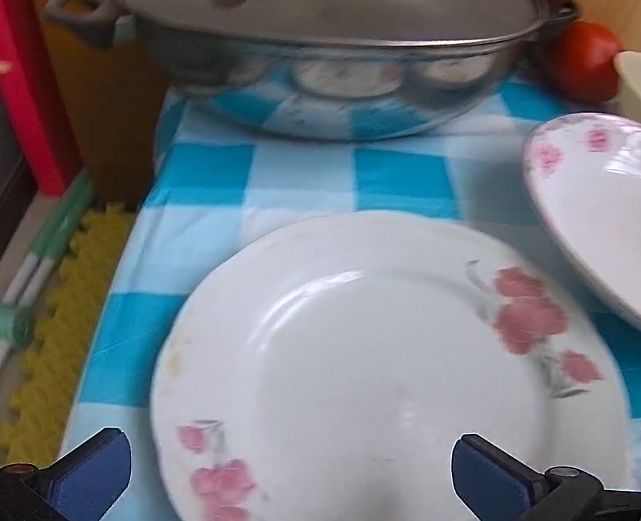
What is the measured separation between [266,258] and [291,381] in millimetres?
56

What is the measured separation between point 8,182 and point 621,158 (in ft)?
2.420

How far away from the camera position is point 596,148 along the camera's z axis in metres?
0.297

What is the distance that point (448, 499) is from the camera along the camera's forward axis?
16.6 centimetres

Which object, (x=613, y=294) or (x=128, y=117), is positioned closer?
(x=613, y=294)

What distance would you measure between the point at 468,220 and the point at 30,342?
0.521 m

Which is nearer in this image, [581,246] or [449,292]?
[449,292]

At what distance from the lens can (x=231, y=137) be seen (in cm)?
31.3

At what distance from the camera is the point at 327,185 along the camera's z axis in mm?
286

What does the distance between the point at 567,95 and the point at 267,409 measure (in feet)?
1.089

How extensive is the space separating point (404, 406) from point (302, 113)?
16.0 cm

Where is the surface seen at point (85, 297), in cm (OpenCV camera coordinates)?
(-27.9, 4.0, 59.5)

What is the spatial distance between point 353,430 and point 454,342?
5.8 cm

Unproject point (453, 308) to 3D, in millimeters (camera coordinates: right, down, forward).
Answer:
(57, 20, 223)

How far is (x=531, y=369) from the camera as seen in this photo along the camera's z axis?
0.202 meters

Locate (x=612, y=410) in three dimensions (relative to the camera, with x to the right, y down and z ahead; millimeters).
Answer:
(115, 55, 181)

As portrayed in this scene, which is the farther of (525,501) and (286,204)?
(286,204)

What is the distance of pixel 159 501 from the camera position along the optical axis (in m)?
0.168

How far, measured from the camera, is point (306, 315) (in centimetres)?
21.7

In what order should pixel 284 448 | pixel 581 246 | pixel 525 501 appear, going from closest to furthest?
1. pixel 525 501
2. pixel 284 448
3. pixel 581 246

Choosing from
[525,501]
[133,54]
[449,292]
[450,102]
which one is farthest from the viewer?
[133,54]

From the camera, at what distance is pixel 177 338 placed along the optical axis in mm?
196

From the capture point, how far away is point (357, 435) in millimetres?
183
